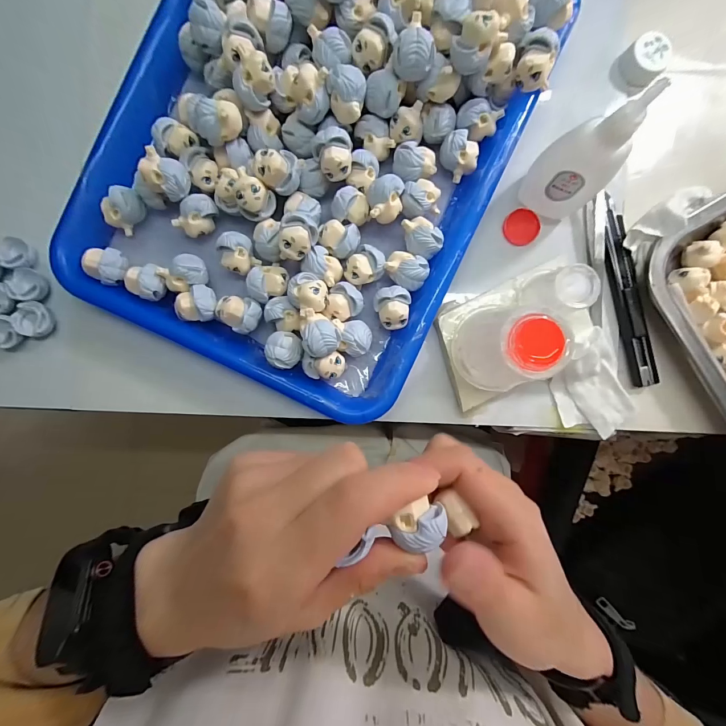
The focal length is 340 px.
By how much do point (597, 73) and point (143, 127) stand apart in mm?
330

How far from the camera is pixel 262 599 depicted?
106 mm

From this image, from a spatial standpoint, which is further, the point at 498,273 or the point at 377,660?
the point at 498,273

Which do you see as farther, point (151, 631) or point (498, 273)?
point (498, 273)

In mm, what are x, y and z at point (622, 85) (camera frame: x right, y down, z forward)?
(193, -207, 250)

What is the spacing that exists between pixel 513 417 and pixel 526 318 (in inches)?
3.82

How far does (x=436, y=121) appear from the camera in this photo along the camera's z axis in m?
0.222

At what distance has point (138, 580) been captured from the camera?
15.2 centimetres

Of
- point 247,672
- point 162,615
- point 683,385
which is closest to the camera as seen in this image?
point 162,615

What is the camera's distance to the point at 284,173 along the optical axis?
206 millimetres

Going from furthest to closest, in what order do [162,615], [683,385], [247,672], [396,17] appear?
[683,385] → [396,17] → [247,672] → [162,615]

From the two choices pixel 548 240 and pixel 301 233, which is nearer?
pixel 301 233

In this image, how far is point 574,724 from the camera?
0.663ft

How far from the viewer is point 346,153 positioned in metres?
0.210

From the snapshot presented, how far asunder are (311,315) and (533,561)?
0.546 feet

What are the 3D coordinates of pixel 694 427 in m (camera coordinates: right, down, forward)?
(0.241, 0.047, 0.244)

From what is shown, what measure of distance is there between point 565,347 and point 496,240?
110mm

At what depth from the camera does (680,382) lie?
0.244 metres

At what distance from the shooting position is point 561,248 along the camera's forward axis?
0.807ft

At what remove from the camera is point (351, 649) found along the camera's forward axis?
0.183 metres

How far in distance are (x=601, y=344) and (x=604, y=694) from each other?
0.191 metres

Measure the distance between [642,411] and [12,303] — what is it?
467mm

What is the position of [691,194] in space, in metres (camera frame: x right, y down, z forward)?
(0.235, -0.121, 0.241)
